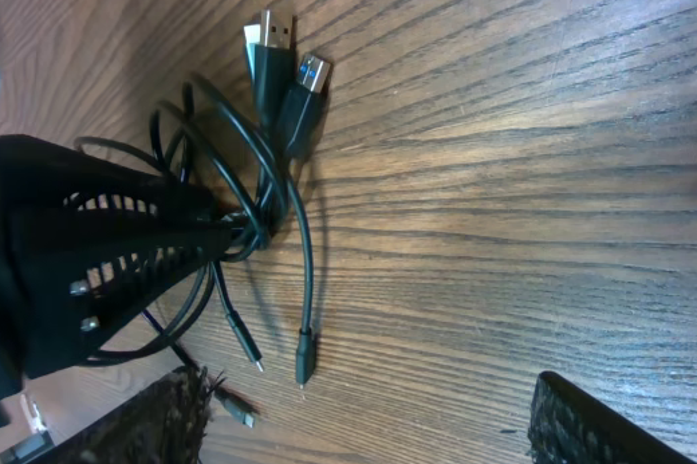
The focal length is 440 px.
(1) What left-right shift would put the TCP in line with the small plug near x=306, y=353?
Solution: Left by 37 mm
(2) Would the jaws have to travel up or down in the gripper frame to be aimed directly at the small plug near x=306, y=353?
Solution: Down
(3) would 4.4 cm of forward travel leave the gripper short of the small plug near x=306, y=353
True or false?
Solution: True
